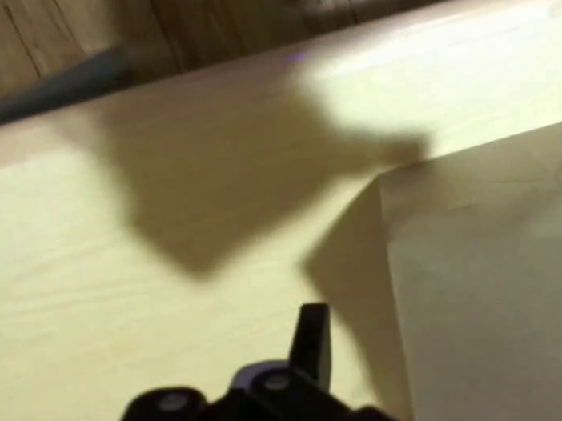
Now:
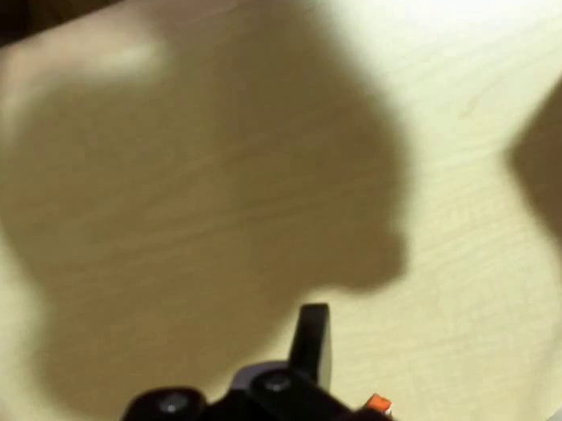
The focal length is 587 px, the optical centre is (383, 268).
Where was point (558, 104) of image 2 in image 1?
[341, 232]
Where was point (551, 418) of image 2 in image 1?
out of view
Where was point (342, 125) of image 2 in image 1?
[167, 236]
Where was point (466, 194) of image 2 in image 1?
[272, 290]
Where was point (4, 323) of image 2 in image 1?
out of view
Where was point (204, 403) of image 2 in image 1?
on the gripper
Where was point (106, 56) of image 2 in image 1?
out of view
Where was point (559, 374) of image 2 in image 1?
out of view
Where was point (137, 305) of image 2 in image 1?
[9, 351]
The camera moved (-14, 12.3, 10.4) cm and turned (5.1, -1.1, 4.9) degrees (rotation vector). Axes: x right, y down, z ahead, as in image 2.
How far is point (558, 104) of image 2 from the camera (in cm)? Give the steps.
Same point in image 1: (341, 232)
Lens distortion: small
Without the rotation = (341, 232) rotated by (-5.1, 1.1, -4.9) degrees = (352, 287)
Parallax in x = 352 - 558 = -206 px
Pixels from centre = 352 - 383 = -31 px
Depth = (focal length * move right - pixels from centre * move ahead) / parallax = (587 * (-14) - (-31) * 10.4) / (-206) = (-8218 - (-322.4)) / (-206) = -7895.6 / (-206) = 38.3 cm
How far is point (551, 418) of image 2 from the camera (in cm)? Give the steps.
Same point in image 1: out of view, so can't triangulate
Estimated depth: about 49.4 cm
